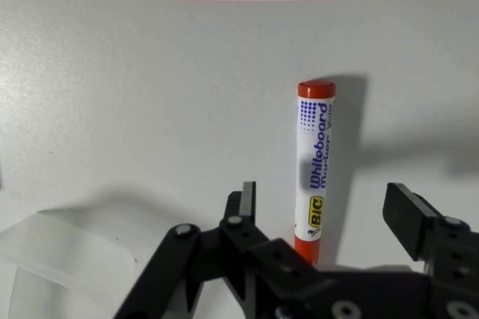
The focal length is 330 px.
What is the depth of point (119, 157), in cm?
21.5
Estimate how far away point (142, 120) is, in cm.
20.3
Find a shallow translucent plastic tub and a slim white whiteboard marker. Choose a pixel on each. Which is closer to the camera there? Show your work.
Shallow translucent plastic tub: pixel (37, 268), depth ≈ 25.8 cm
Slim white whiteboard marker: pixel (314, 169), depth ≈ 19.3 cm
Depths: 19.3 < 25.8
Closer to the camera: slim white whiteboard marker
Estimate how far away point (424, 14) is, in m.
0.17
